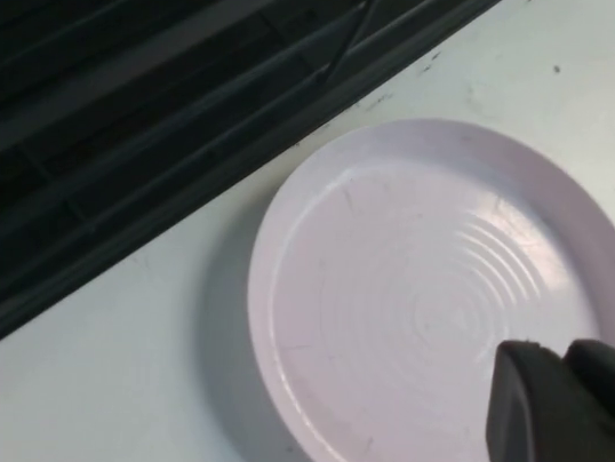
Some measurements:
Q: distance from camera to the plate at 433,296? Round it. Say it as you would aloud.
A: thirty-three centimetres
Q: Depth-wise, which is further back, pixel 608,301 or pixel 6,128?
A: pixel 608,301
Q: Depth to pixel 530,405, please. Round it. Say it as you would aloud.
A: nine centimetres
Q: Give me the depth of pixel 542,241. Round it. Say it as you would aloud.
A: thirty-five centimetres
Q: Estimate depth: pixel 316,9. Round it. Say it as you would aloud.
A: thirty-eight centimetres
